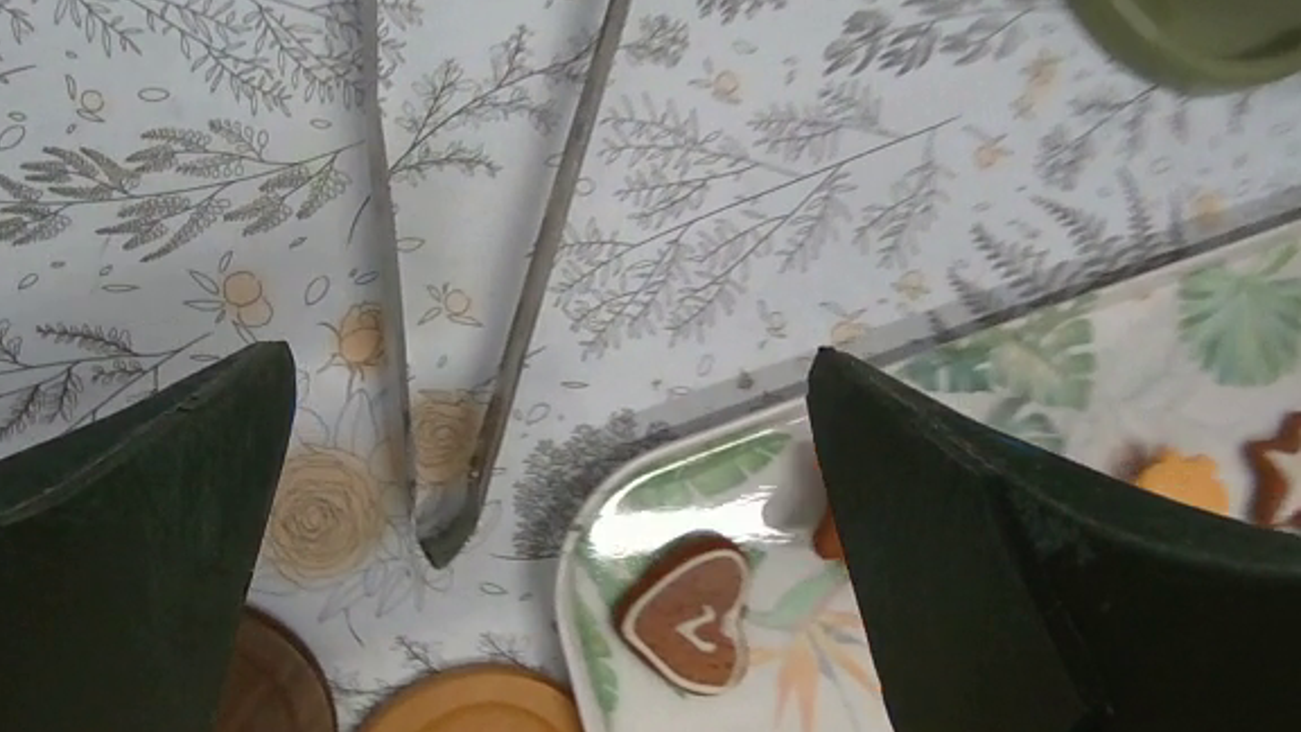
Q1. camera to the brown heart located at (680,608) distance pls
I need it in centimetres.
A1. approx. 28.1 centimetres

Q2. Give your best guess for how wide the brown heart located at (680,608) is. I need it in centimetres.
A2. approx. 4.4 centimetres

